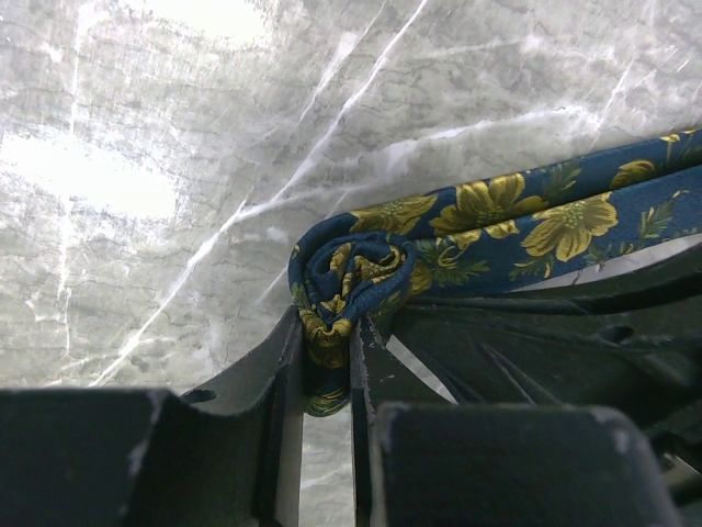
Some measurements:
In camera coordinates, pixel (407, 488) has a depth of 3.0 centimetres.
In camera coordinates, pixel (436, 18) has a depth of 15.2 centimetres.
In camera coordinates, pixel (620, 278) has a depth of 14.9 centimetres.
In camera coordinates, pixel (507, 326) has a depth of 14.4 centimetres.
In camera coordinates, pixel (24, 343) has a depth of 16.4 centimetres.
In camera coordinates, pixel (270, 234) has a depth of 16.9 centimetres.
